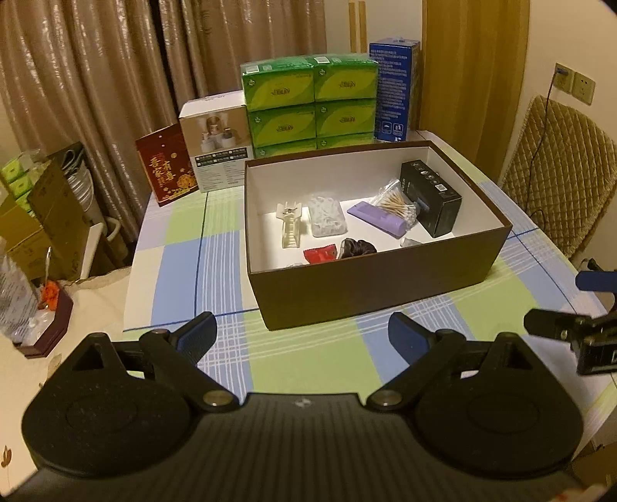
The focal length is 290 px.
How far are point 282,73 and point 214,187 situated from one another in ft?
0.929

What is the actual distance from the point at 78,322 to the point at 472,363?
1000 millimetres

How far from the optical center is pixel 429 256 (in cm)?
31.0

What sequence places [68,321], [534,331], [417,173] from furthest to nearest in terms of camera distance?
[68,321], [417,173], [534,331]

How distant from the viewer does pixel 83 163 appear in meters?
1.083

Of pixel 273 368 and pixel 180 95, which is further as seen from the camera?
pixel 180 95

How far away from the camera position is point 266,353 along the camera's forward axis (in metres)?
0.345

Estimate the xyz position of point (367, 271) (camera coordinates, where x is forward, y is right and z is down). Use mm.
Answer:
(308, 71, 28)

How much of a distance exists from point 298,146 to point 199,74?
3.163 ft

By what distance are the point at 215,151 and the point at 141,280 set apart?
0.947 feet

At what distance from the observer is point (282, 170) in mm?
475

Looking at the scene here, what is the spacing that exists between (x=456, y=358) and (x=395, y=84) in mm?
596

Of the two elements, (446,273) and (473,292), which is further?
(473,292)

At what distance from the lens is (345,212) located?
0.521 m

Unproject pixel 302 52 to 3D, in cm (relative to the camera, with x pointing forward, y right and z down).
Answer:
(124.1, 0.0, -99.4)

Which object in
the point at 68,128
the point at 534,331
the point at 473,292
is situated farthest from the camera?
the point at 68,128

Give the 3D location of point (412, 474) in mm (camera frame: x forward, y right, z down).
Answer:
(36, 20, 41)

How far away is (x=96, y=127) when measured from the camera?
111.3cm

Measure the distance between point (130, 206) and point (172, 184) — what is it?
47.15 inches

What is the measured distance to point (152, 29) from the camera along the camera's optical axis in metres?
0.906

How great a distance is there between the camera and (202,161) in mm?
551

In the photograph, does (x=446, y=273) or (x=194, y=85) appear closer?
(x=446, y=273)

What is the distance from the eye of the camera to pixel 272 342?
0.356m
